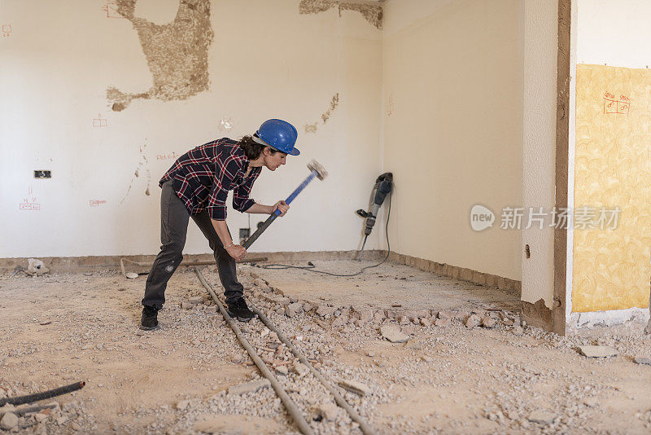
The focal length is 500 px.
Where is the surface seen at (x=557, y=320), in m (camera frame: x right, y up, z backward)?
(1.27, -0.56, -2.75)

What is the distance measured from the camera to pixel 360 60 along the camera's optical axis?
5844 mm

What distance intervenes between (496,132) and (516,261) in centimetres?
104

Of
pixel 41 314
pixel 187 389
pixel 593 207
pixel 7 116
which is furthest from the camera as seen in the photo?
pixel 7 116

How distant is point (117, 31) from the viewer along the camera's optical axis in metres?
5.10

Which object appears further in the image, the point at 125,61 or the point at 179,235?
the point at 125,61

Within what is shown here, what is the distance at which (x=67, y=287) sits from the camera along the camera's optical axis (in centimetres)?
441

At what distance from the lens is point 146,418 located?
1876 mm

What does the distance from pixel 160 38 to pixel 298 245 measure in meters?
2.63

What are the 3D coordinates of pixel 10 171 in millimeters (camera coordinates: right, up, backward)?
(-3098, 453, -4949)

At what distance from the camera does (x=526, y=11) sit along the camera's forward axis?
2906 mm

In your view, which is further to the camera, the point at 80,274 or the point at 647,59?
the point at 80,274

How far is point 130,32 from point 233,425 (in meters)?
4.56

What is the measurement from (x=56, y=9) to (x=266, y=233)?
307cm

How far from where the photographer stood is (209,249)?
5426mm

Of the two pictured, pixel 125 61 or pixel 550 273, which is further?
pixel 125 61

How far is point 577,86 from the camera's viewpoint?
2650mm

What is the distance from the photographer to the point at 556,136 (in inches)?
108

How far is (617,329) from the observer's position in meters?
2.78

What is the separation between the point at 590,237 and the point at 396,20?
3.75 m

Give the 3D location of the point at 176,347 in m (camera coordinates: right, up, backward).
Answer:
(-0.80, -0.70, -2.70)

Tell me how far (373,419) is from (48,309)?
9.06ft

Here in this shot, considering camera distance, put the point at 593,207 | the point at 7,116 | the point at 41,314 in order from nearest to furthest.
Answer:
the point at 593,207
the point at 41,314
the point at 7,116
